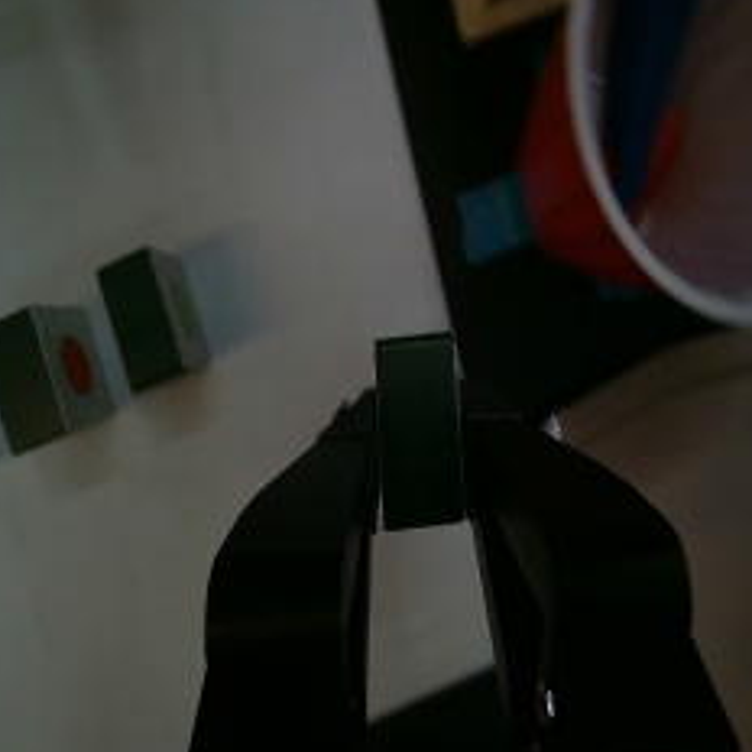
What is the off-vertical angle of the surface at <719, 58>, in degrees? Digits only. 13
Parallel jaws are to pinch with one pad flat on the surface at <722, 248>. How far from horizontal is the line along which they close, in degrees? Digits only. 12
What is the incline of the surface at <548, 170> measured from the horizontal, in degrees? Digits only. 83
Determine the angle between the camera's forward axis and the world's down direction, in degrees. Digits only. 5
